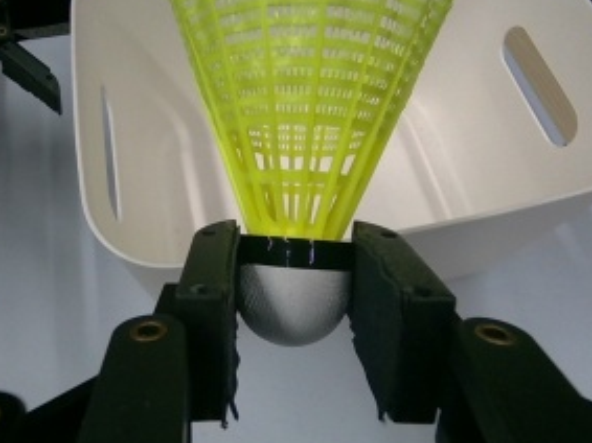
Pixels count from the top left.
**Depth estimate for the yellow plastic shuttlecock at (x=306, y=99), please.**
Estimated at 8.7 cm.

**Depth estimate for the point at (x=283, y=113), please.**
Estimated at 8.8 cm.

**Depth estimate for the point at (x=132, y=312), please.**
Estimated at 29.9 cm.

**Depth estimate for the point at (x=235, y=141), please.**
Estimated at 9.2 cm.

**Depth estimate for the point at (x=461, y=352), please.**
Estimated at 6.7 cm.

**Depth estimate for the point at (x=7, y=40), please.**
Estimated at 23.0 cm.

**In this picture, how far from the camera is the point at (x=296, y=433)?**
It's 28.1 cm away.

